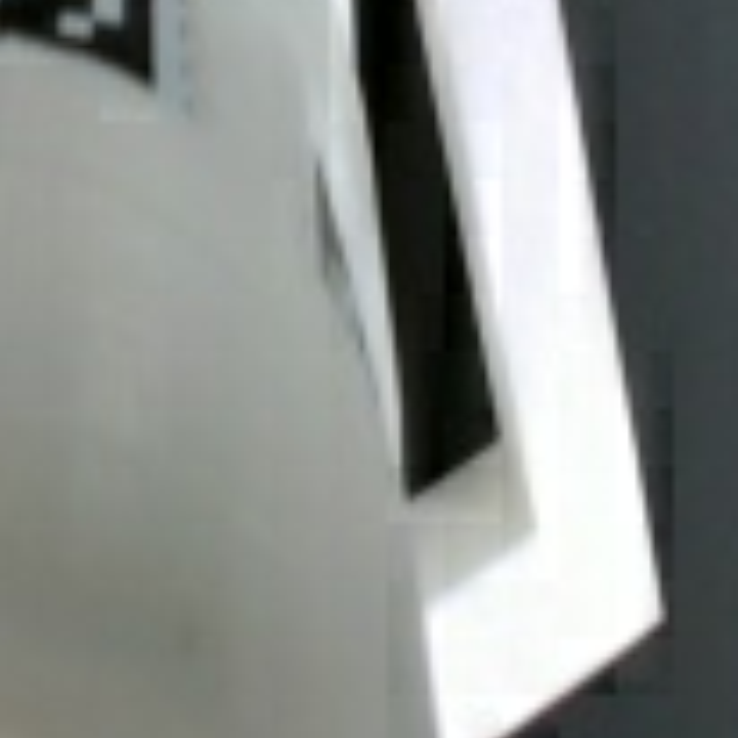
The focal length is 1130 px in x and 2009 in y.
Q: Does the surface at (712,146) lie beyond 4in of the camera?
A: Yep
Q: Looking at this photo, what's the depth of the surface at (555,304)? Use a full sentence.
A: The depth of the surface at (555,304) is 0.206m.
